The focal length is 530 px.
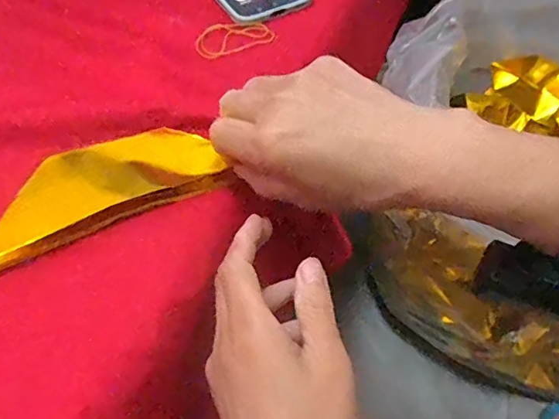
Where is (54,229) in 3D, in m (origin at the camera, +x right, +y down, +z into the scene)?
(-0.120, 0.011, 0.284)

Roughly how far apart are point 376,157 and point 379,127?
0.02 m

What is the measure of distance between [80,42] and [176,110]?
95mm

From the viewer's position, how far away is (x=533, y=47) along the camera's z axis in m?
0.74

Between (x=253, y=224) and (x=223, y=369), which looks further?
(x=253, y=224)

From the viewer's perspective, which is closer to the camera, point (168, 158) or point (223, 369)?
point (223, 369)

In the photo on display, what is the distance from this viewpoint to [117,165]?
317 mm

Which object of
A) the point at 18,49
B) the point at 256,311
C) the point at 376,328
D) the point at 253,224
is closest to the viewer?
the point at 256,311

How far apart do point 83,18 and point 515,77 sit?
53.8 cm

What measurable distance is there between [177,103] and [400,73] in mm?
290

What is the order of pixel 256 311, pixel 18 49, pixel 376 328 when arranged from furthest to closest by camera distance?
pixel 376 328
pixel 18 49
pixel 256 311

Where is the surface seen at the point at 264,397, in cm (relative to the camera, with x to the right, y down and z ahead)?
(-0.7, 8.6, 24.2)

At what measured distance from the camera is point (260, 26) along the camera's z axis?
1.396ft

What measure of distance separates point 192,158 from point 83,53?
0.13 meters

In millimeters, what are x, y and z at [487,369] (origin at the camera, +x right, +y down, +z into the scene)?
(295, 228, 751)

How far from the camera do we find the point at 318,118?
0.27 metres

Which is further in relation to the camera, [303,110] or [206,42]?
[206,42]

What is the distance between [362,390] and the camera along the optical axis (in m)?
0.79

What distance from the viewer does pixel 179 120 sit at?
14.21 inches

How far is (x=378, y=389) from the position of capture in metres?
0.80

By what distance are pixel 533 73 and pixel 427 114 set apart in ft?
1.59

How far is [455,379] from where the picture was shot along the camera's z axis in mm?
812

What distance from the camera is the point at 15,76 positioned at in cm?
36.1
